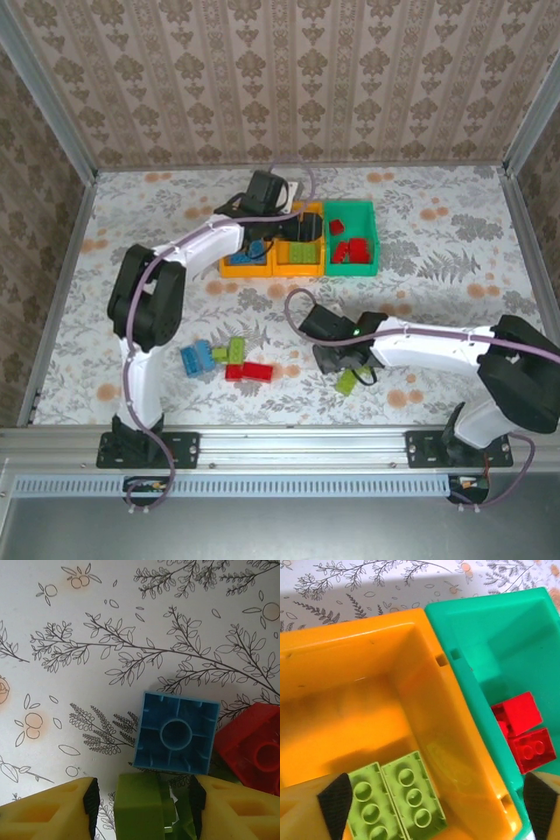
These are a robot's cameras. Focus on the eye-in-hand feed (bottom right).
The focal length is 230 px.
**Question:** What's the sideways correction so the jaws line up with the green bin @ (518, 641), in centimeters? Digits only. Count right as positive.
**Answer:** +7.9

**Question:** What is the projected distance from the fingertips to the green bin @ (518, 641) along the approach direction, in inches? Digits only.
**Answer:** 5.8

